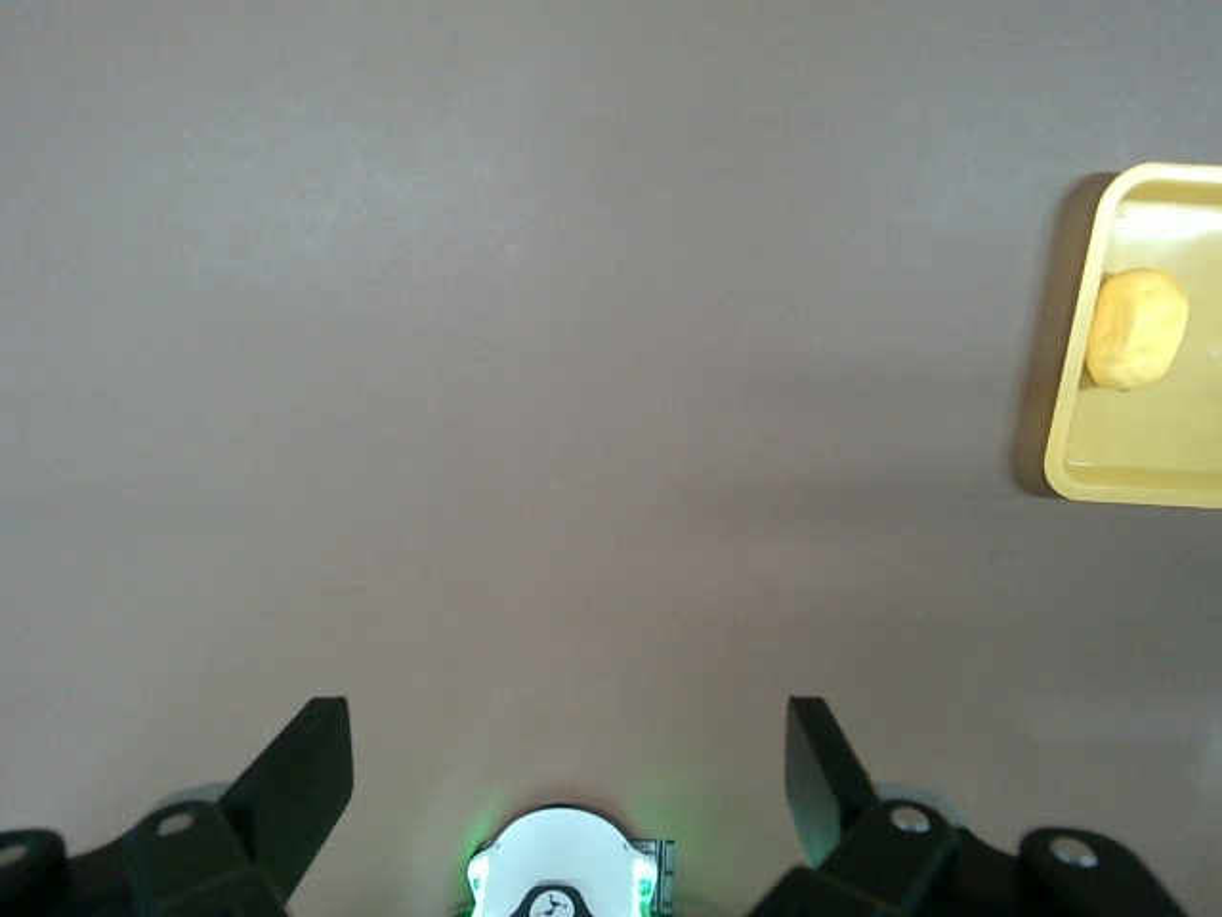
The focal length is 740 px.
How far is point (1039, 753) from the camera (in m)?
0.699
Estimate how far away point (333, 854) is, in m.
0.753
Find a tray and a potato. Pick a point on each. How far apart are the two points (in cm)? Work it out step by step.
Tray: pixel (1146, 478), depth ≈ 63.0 cm
Potato: pixel (1138, 327), depth ≈ 56.5 cm
Difference across the image ≈ 12.9 cm
Depth difference = 63.0 - 56.5 = 6.5 cm
Straight-line distance = √(difference across the image² + depth difference²) = √(12.9² + 6.5²) = 14.4 cm
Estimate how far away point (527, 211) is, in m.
0.589
